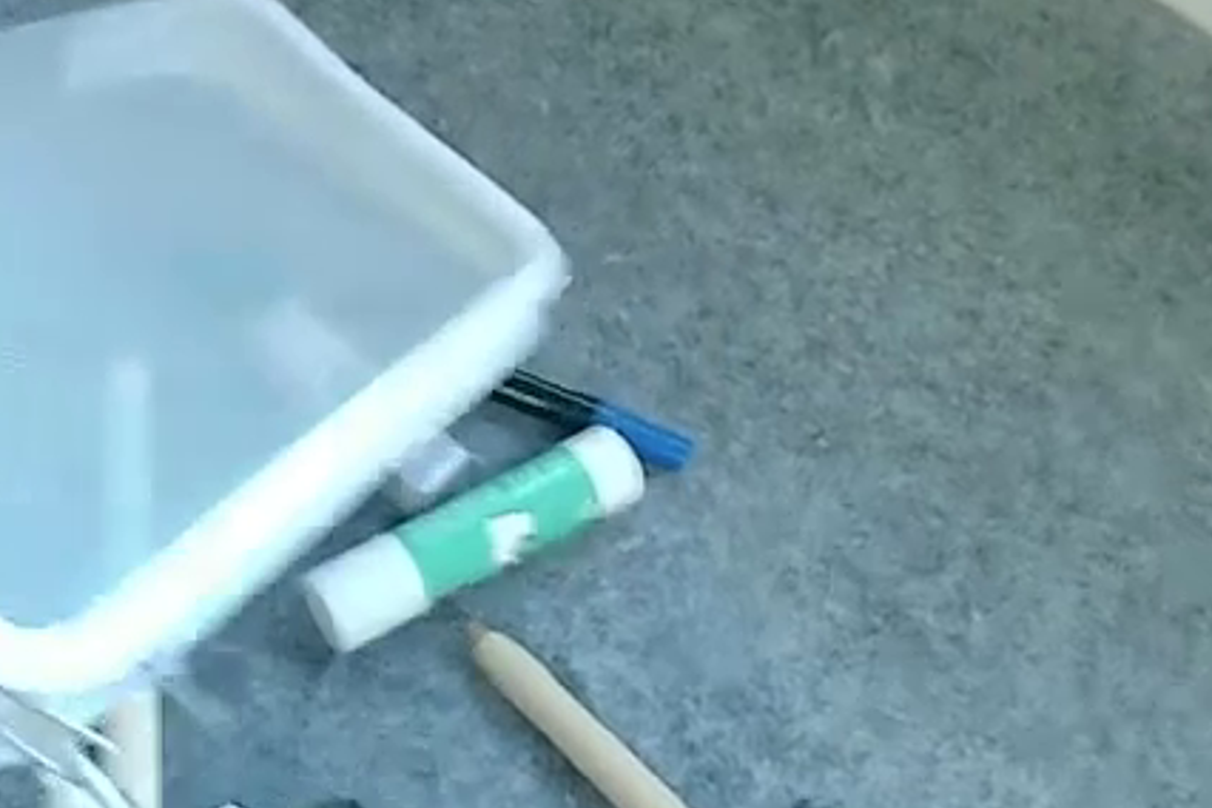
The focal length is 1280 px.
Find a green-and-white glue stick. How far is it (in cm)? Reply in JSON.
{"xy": [382, 581], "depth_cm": 28.5}
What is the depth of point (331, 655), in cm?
29.6
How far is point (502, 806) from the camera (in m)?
0.289
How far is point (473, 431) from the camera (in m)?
0.323
